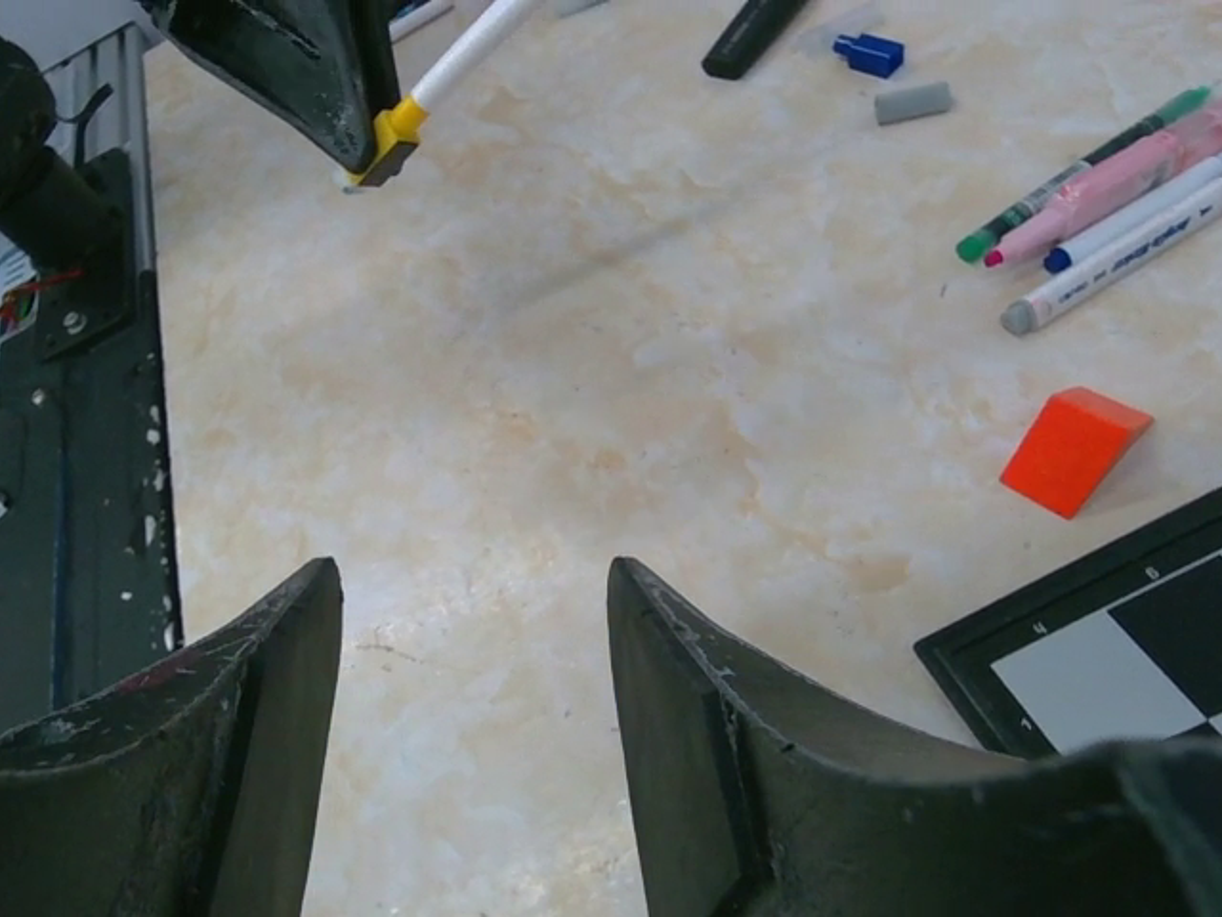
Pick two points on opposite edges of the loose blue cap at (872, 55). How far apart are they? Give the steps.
Actual size ~ 3.5 cm
Edge pixels: (832, 45), (903, 63)
Size in pixels = sqrt((903 - 832)**2 + (63 - 45)**2) = 73 px
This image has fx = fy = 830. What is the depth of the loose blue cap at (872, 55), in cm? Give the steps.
Depth = focal length * actual size / size in pixels = 830 * 3.5 / 73 = 39.8 cm
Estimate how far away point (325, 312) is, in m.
0.455
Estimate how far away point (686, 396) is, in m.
0.349
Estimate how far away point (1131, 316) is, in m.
0.300
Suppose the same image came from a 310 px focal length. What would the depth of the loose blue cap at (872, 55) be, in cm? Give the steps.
Depth = focal length * actual size / size in pixels = 310 * 3.5 / 73 = 14.9 cm
